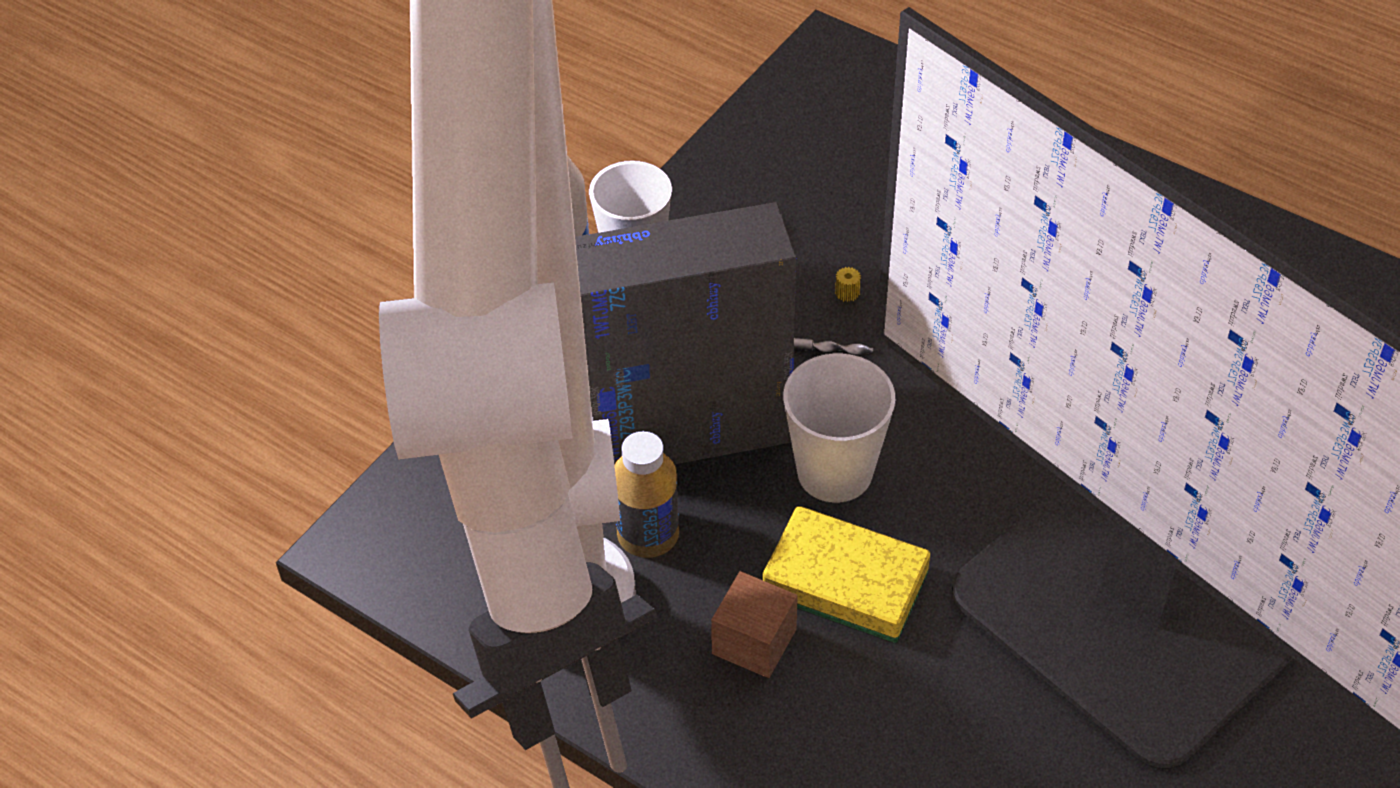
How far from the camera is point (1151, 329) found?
1.280 metres

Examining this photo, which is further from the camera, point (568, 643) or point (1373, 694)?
point (1373, 694)

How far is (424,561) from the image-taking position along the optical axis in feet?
5.093

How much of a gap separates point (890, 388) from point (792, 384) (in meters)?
0.075

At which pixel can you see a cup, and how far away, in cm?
(837, 411), 158.9 cm

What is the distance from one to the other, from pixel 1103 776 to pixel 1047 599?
146 millimetres

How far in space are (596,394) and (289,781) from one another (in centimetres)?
80.1

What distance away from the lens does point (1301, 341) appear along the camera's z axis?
117.8 centimetres

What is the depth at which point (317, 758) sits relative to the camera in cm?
212.6

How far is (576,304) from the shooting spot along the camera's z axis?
122.8 cm

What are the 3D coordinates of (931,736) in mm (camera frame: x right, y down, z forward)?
(167, 247, 1448)

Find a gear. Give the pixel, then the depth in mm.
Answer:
(847,284), 1696 mm

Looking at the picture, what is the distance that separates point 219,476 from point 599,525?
3.467 feet

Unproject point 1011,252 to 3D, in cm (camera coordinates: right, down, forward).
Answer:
(21.0, -9.5, 135.0)

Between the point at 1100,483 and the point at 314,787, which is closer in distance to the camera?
the point at 1100,483

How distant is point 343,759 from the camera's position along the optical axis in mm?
2125

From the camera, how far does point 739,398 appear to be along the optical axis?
5.114 feet

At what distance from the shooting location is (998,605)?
1.505 metres

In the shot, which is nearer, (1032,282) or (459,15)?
(459,15)
